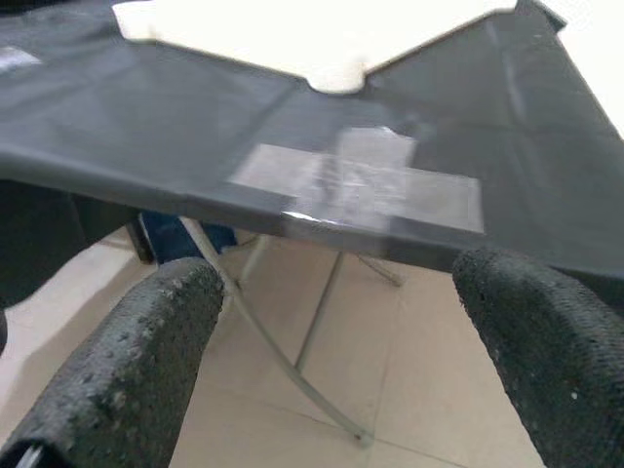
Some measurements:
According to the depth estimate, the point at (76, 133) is 30.0 cm from the camera.
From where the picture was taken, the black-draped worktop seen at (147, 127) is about 31.0 cm away.
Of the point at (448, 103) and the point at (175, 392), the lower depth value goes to the point at (175, 392).
